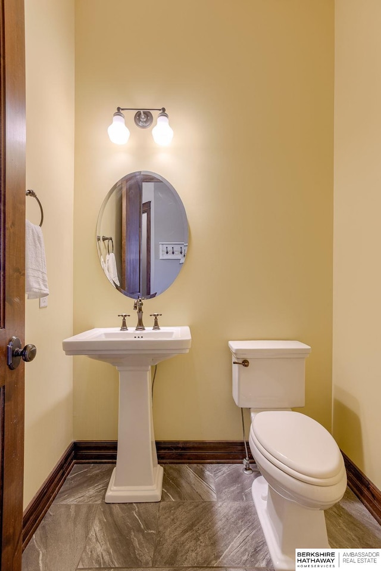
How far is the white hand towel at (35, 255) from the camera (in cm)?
111.2
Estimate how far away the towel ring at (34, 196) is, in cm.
128.0
